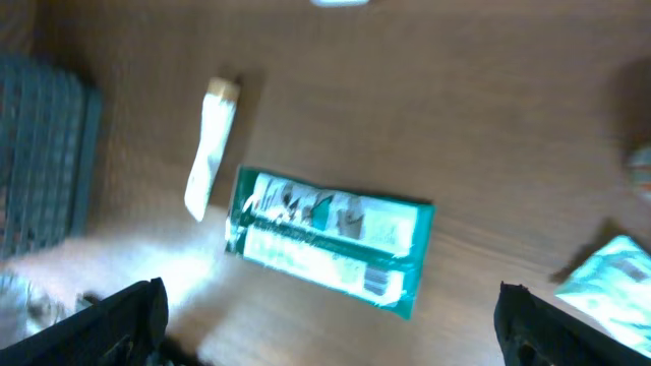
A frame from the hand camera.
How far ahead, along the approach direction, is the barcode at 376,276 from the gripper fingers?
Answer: 0.251 meters ahead.
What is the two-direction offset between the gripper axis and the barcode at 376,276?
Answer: In the gripper's frame, pointing the fingers straight at the barcode at 376,276 calls for a shift of 0.065 meters to the right and 0.204 meters down.
